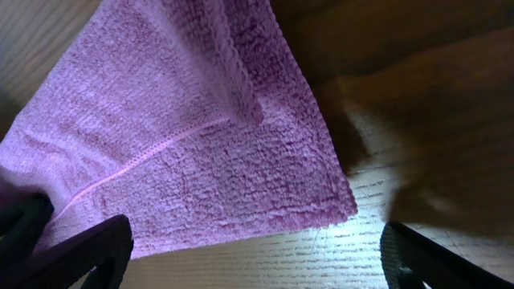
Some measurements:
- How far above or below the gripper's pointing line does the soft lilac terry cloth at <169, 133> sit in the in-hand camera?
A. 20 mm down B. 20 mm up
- B. 20 mm up
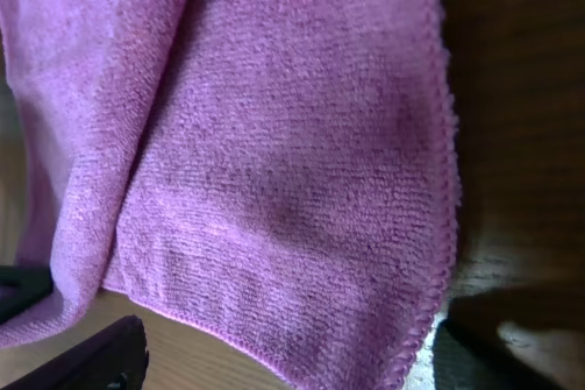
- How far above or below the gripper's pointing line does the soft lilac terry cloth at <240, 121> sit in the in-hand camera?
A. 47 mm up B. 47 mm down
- A. 47 mm up
